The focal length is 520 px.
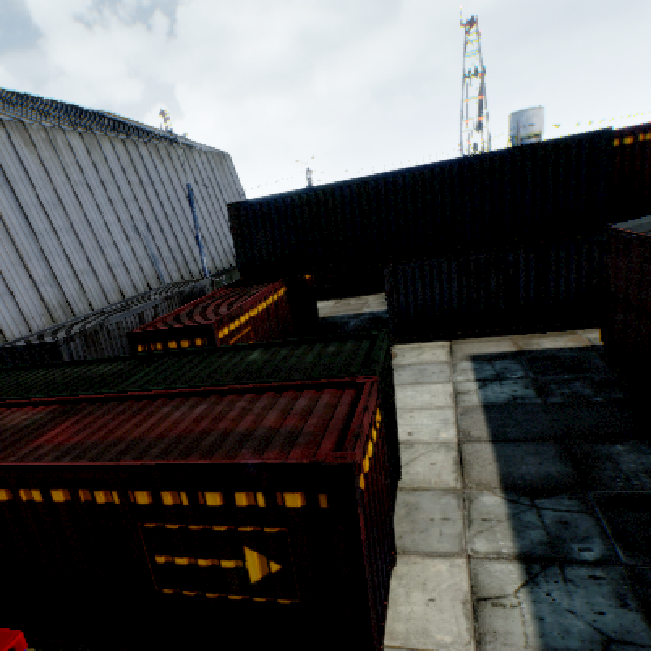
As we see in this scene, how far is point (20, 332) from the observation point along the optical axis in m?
19.6

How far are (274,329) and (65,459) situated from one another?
12.7 metres

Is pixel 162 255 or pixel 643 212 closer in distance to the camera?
pixel 643 212

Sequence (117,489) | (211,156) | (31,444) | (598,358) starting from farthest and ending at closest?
(211,156), (598,358), (31,444), (117,489)

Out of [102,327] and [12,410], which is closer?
[12,410]

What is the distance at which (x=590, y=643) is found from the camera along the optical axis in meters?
6.07

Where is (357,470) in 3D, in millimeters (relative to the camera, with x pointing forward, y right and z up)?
(5003, 300, -1433)

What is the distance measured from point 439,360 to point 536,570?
34.2ft

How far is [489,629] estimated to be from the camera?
637cm

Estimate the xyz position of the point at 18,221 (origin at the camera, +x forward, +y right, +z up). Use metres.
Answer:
(21.75, -13.31, 4.49)

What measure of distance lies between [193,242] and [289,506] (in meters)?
34.4

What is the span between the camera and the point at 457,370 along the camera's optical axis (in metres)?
16.4

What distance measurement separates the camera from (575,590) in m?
6.94

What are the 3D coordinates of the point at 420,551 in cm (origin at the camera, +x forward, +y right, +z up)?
(799, 148, -357)

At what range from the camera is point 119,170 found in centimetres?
3105

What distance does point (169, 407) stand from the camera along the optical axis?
7.41 m

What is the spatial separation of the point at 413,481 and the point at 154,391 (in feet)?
17.5

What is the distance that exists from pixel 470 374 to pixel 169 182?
93.1 ft

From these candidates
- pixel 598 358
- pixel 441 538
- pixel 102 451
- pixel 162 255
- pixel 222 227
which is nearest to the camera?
pixel 102 451

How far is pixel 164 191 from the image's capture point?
35.7 metres

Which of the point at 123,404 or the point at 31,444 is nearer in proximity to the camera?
the point at 31,444

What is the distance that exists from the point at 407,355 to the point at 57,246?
16777mm

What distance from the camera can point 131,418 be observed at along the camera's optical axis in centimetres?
719
